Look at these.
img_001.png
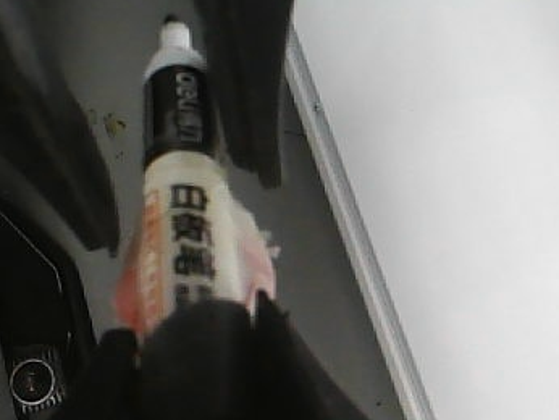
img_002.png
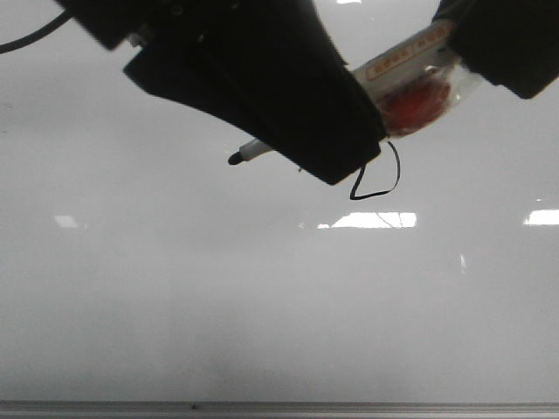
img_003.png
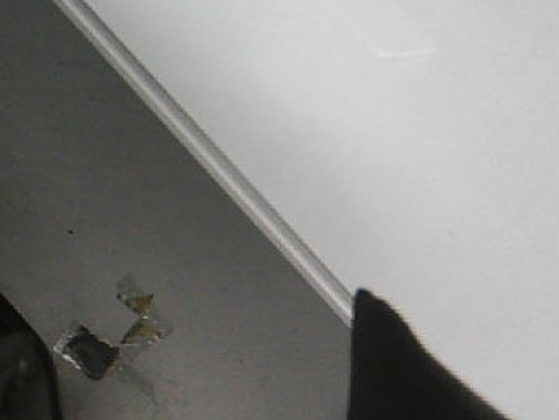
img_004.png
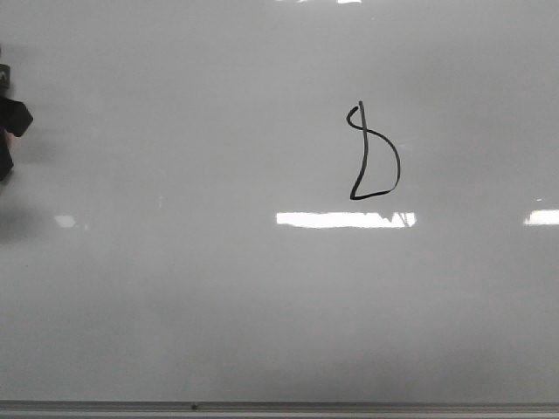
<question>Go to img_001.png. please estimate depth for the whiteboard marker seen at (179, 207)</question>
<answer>approximately 134 millimeters</answer>
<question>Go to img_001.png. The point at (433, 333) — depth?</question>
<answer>approximately 421 millimeters</answer>
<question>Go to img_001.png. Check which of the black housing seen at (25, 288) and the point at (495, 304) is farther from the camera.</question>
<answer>the black housing seen at (25, 288)</answer>
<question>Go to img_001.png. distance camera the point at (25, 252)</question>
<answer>approximately 990 millimeters</answer>
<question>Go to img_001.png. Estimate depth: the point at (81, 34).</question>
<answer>approximately 1204 millimeters</answer>
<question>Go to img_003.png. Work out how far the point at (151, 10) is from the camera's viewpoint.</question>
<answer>approximately 408 millimeters</answer>
